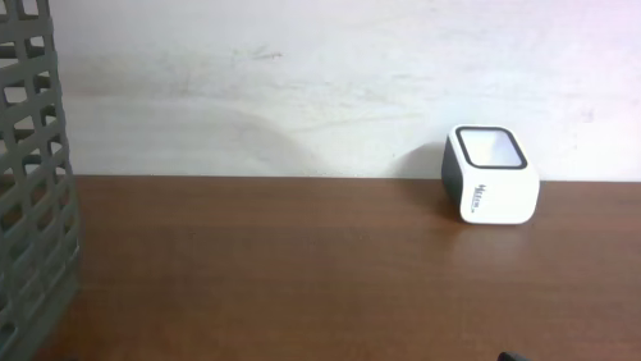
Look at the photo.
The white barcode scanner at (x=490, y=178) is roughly 117 mm across.
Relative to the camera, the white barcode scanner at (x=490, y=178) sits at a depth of 482 mm.
